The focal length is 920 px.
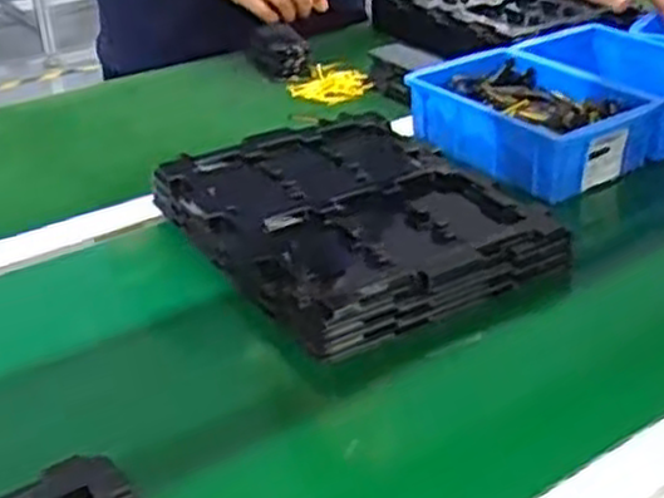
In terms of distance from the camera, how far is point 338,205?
27.98 inches

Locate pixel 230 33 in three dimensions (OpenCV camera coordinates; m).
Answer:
(-0.119, -0.253, 1.076)

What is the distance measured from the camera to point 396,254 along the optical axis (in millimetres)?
657

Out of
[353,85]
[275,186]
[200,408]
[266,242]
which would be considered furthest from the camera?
[353,85]

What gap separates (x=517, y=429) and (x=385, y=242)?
490 millimetres

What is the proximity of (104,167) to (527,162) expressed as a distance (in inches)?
15.89

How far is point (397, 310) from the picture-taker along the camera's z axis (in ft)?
1.96

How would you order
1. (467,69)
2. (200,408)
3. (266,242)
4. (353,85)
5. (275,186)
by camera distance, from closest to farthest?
1. (200,408)
2. (266,242)
3. (275,186)
4. (467,69)
5. (353,85)

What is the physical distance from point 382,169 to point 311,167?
0.204 ft

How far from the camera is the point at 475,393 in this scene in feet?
3.55

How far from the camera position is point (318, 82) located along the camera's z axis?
99.9 cm

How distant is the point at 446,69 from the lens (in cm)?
87.8

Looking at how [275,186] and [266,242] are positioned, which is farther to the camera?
[275,186]

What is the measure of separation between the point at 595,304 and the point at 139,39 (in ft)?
2.07

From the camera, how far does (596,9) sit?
3.306ft

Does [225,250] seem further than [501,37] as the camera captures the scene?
No

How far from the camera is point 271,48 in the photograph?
1018mm

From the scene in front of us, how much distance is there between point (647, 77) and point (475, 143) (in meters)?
0.24

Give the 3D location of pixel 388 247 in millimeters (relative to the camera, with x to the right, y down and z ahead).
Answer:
(41, -1, 663)

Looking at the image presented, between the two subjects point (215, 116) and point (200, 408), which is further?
point (215, 116)

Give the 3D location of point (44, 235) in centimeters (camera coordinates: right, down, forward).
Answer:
(-22.1, -1.1, 71.4)

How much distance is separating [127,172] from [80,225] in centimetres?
15.2

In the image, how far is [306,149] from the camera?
79.7cm
